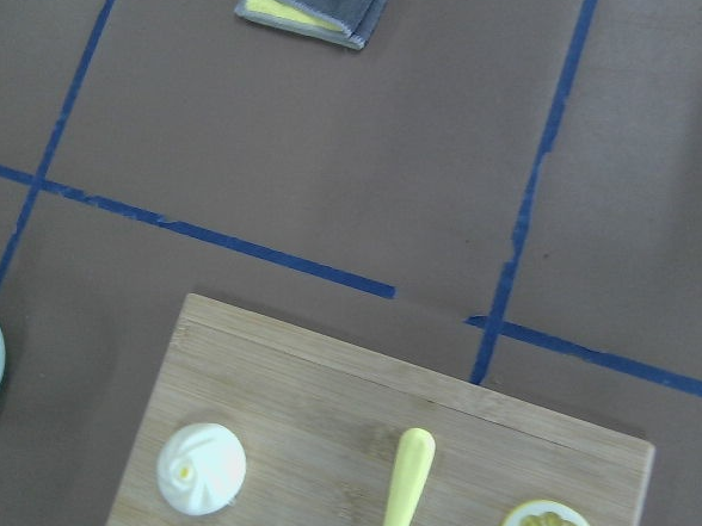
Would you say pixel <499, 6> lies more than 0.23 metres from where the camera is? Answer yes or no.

Yes.

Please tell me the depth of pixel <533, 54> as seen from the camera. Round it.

It's 0.41 metres away.

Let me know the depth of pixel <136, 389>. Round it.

Approximately 0.43 metres.

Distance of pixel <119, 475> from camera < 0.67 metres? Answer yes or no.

Yes.

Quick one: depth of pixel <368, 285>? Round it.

Its depth is about 0.41 metres.

